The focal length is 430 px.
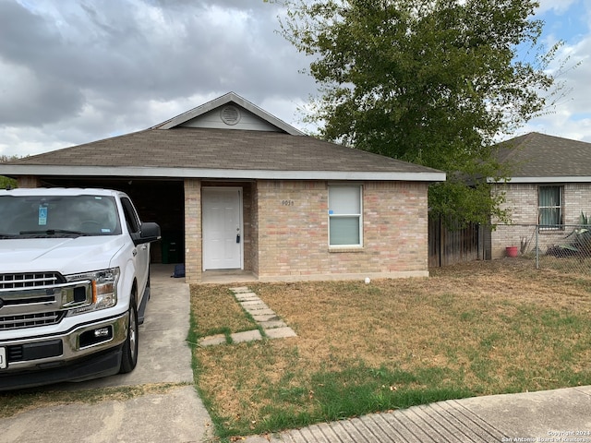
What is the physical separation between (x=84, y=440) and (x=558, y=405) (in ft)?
12.9

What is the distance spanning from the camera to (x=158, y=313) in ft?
24.1

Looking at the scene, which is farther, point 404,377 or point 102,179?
point 102,179

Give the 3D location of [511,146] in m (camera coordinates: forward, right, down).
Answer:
(14.59, 7.37, -2.57)

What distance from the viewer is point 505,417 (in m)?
3.53

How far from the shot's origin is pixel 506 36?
14578 millimetres

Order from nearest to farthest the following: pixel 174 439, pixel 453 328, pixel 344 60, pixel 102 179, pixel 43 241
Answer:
pixel 174 439, pixel 43 241, pixel 453 328, pixel 102 179, pixel 344 60

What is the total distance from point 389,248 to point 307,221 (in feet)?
7.62

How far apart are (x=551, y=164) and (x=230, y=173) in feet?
44.4

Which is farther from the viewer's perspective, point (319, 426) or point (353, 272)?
point (353, 272)

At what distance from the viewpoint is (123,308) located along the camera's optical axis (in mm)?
4137

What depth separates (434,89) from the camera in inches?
532

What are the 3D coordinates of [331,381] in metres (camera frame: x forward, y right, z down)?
(4.28, 0.37, 1.61)

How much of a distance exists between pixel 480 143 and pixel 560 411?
1223cm

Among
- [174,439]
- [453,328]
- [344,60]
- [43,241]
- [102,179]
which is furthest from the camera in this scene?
[344,60]

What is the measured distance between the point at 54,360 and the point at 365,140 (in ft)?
45.6

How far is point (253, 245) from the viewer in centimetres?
1114

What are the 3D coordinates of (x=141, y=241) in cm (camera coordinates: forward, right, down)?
(550, -198, 26)

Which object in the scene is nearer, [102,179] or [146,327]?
[146,327]

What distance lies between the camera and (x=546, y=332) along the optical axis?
605 cm

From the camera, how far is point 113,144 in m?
10.9

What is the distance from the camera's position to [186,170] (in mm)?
9641

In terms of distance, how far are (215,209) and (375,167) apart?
4408mm
